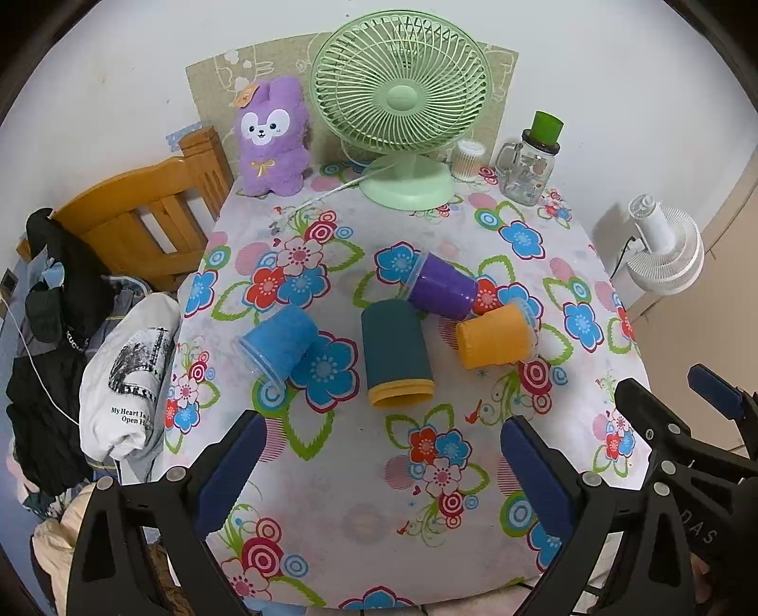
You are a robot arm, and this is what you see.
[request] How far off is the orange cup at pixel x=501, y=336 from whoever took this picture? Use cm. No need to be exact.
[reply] Maybe 29 centimetres.
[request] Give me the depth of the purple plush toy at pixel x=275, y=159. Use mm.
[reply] Approximately 407 millimetres.
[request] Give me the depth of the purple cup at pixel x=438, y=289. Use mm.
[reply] Looks like 317 millimetres.
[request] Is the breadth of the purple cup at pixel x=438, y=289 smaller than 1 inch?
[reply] no
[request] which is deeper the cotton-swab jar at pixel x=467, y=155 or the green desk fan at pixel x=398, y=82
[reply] It's the cotton-swab jar.
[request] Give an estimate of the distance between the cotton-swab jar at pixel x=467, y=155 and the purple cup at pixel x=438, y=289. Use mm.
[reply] Best guess: 324 millimetres.
